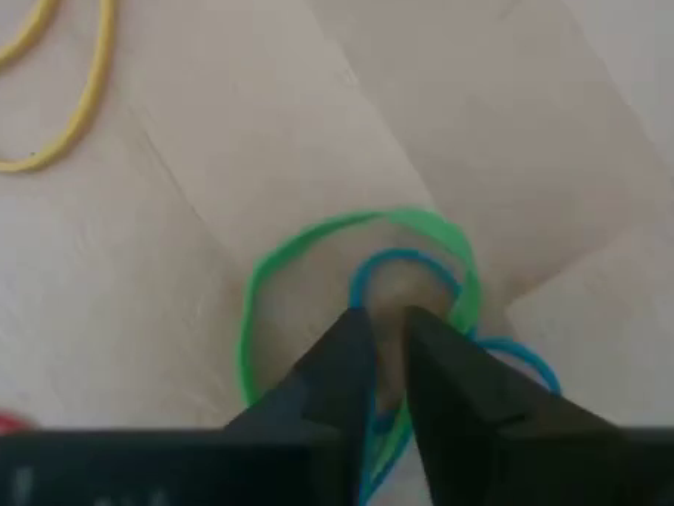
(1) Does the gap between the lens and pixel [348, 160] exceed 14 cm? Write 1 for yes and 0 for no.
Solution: 0
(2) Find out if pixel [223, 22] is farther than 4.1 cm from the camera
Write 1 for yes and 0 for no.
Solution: 1
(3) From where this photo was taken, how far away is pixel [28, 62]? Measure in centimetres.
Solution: 10.0 cm
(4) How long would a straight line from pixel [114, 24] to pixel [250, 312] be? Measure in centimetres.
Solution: 6.6 cm
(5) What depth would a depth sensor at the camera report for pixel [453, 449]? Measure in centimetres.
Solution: 7.5 cm
